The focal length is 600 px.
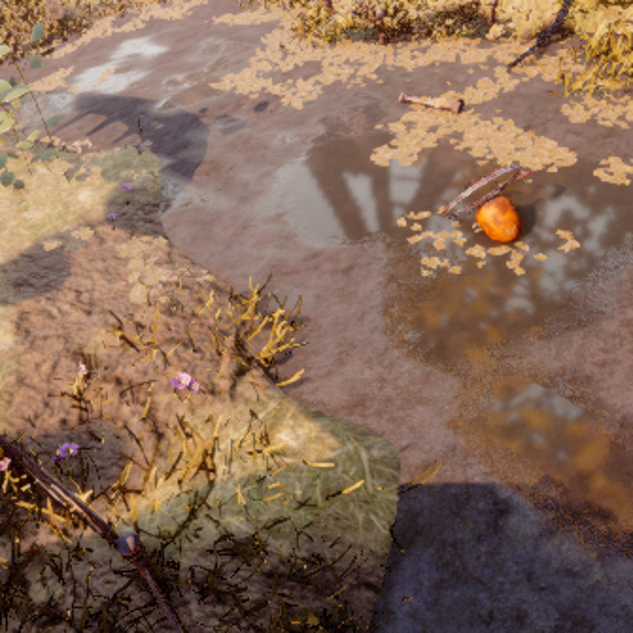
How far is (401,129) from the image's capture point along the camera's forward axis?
9.99 meters

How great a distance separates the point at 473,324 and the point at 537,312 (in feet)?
2.23

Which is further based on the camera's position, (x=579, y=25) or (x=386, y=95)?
(x=579, y=25)

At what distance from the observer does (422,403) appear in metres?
6.12

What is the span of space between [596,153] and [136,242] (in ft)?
21.4

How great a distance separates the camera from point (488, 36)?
12.0 meters

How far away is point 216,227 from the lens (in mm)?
8696

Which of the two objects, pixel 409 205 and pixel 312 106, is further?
pixel 312 106

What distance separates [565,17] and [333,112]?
4.73 m

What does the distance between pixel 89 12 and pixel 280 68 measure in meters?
8.21

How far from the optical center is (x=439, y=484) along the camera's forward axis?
5476 mm

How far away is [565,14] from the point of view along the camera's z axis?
37.5ft

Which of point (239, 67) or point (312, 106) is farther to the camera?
point (239, 67)

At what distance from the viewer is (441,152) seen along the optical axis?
9.37 meters

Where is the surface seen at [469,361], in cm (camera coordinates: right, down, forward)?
(153, 47, 643)

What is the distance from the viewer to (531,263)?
24.2 ft

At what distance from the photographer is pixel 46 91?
13.5 m

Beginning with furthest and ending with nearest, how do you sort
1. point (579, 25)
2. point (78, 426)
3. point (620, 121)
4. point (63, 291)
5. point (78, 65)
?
point (78, 65) > point (579, 25) > point (620, 121) > point (63, 291) > point (78, 426)

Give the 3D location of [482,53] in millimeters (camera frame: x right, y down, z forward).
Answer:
(2981, -4821, 11527)

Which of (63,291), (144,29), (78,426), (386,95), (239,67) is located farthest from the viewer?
(144,29)

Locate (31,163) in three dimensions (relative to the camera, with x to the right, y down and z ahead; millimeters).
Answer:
(-4787, -2559, 9616)

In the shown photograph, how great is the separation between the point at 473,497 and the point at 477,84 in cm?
786

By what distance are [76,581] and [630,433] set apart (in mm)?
4791
